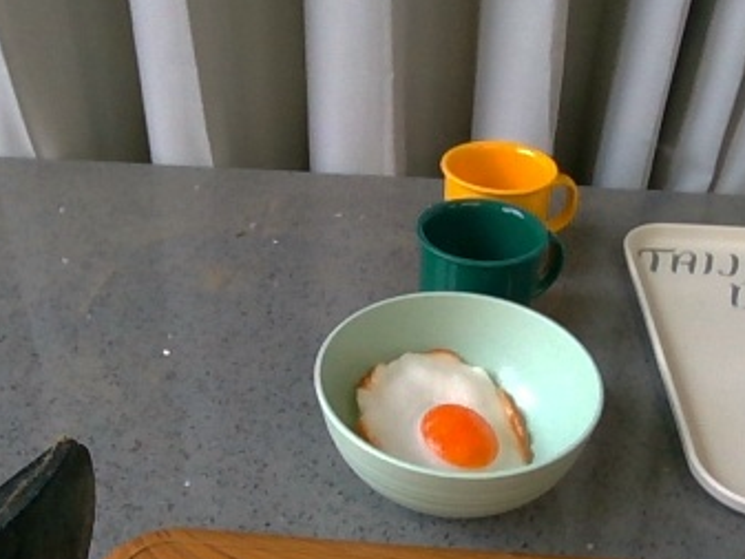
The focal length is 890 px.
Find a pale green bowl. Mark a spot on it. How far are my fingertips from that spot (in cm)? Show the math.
Where the fingertips would meet: pixel (438, 472), depth ≈ 10.2 cm
Pale green bowl: pixel (536, 361), depth ≈ 43.7 cm
Forward = object depth - fingertip depth = 43.7 - 10.2 = 33.5 cm
Right of the fingertips ≈ 7.8 cm
Down from the fingertips ≈ 1.5 cm
Distance = √(forward² + right² + down²) = √(33.5² + 7.8² + 1.5²) = 34.4 cm
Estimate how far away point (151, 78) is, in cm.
67.4
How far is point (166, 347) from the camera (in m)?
0.51
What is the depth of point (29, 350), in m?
0.51
